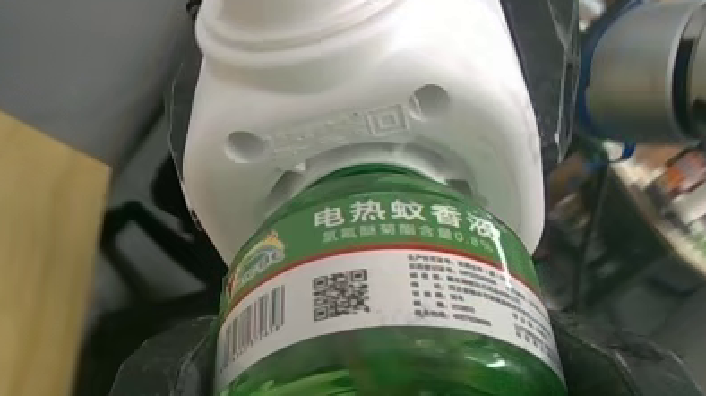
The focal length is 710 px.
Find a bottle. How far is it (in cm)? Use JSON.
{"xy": [384, 366], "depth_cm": 7.2}
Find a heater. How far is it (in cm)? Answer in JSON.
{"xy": [366, 45], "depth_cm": 9.1}
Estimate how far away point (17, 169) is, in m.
0.50
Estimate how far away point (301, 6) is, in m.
0.09
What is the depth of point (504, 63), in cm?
9.8
